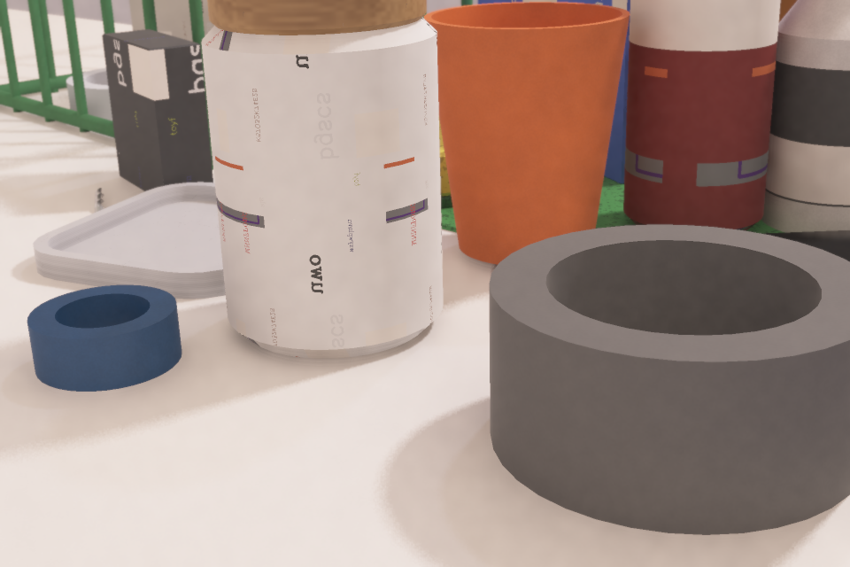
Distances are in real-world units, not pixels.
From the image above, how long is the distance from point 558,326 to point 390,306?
107 millimetres

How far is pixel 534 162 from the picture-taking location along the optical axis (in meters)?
0.45

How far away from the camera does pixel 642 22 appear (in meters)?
0.48

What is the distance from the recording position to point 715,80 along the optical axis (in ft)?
1.53

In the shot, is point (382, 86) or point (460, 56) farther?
point (460, 56)

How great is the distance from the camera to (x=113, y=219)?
538 mm

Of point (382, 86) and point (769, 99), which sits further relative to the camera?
point (769, 99)

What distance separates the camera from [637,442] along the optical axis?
0.28 meters

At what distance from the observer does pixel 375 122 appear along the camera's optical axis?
36.7 centimetres

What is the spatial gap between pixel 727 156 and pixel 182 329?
235mm

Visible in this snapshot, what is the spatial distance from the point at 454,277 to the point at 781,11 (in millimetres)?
279

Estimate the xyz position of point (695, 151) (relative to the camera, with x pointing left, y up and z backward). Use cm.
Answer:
(-11.4, 5.5, -47.9)

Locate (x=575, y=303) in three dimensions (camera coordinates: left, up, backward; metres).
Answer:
(-0.047, -0.006, -0.354)

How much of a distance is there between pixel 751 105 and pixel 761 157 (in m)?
0.03

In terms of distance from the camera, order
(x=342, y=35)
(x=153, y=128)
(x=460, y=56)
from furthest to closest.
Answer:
(x=153, y=128) → (x=460, y=56) → (x=342, y=35)

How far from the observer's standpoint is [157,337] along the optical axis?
38.4cm

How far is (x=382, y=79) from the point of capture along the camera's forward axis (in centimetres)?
36.4
